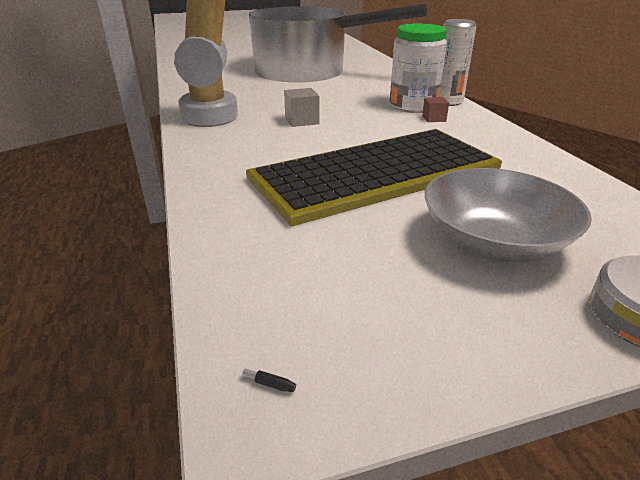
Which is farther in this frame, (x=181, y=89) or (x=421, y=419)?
(x=181, y=89)

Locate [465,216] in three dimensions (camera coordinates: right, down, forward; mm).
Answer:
(155, -25, 497)

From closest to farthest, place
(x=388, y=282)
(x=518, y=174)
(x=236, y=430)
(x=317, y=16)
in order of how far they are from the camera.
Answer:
1. (x=236, y=430)
2. (x=388, y=282)
3. (x=518, y=174)
4. (x=317, y=16)

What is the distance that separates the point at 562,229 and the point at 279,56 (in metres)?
0.672

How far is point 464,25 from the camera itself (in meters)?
0.749

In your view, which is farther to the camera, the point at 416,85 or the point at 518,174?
the point at 416,85

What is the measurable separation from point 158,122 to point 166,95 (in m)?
2.836

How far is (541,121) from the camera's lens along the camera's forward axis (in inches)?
138.03

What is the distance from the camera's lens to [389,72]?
3.331ft

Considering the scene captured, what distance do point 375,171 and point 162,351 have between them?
4.238 ft

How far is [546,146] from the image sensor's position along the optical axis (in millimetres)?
672

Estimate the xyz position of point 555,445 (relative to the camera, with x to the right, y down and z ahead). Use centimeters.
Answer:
(66.3, 57.8, 131.2)

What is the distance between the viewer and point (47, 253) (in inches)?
82.12

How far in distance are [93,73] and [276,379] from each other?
3488 mm

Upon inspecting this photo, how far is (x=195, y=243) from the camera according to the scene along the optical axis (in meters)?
0.465

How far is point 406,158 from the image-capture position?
1.954ft

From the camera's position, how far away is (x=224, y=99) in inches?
29.19
